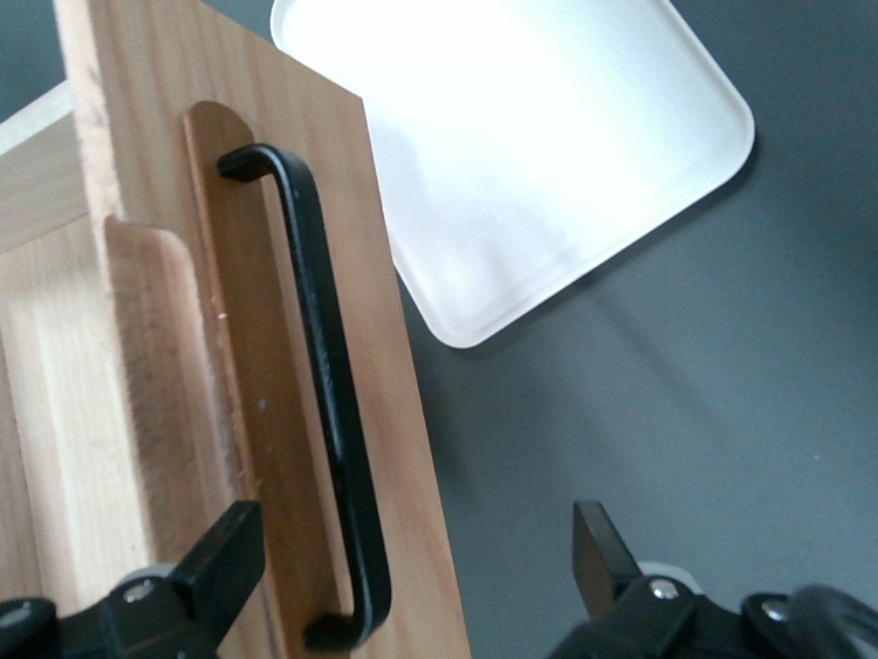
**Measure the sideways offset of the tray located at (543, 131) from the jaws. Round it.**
right by 8 centimeters

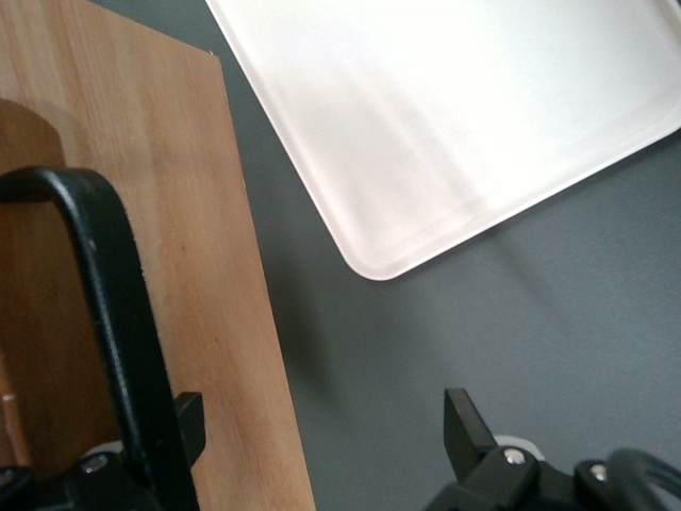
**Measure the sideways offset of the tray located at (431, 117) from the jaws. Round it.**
right by 7 centimeters

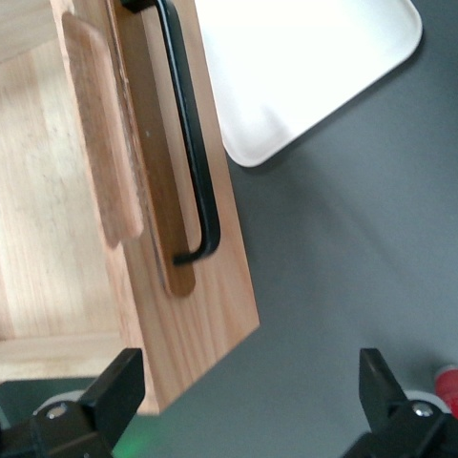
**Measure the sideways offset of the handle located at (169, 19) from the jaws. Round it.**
left by 5 centimeters

